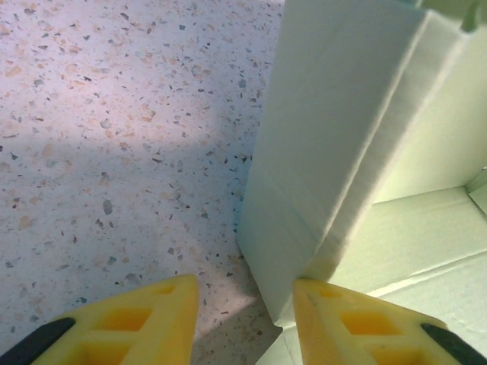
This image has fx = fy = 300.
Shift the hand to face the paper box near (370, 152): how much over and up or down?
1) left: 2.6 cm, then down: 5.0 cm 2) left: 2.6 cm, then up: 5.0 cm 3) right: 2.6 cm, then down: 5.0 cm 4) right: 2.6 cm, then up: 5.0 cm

4

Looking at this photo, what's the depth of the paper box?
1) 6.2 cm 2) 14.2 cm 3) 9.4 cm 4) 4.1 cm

1

